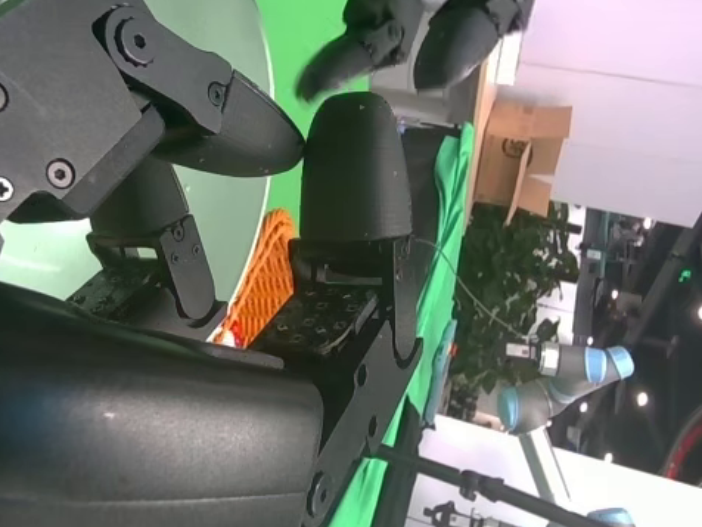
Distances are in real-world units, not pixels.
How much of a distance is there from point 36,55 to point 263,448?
7.9 cm

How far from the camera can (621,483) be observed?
192.7cm

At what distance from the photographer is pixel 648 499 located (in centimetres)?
189.5

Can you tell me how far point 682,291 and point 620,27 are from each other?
4.575 metres

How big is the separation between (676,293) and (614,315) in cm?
62.7

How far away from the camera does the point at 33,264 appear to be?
0.278 metres

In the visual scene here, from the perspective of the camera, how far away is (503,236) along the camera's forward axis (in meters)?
4.507

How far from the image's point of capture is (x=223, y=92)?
0.141 meters

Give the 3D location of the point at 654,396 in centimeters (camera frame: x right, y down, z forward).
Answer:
(309.2, 135.6, 593.1)

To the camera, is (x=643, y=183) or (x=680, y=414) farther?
(x=680, y=414)

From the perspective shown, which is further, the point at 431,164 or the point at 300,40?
the point at 431,164

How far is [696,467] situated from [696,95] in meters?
4.409

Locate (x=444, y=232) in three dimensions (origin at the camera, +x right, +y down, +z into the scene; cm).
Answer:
(19.8, -6.6, 122.7)

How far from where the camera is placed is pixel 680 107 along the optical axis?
2293 mm

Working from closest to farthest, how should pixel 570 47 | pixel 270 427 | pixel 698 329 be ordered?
pixel 270 427 < pixel 570 47 < pixel 698 329

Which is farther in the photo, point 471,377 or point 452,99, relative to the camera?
point 471,377

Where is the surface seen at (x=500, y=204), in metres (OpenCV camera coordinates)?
(0.650, -0.258, 2.512)

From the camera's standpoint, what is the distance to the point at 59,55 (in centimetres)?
10.2

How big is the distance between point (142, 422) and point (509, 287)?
4.705 m

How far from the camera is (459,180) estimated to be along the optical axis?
1315mm

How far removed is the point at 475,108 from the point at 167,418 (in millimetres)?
2137

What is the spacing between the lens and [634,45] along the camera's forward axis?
2170 millimetres

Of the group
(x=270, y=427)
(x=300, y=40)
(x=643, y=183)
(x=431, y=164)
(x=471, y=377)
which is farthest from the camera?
(x=471, y=377)
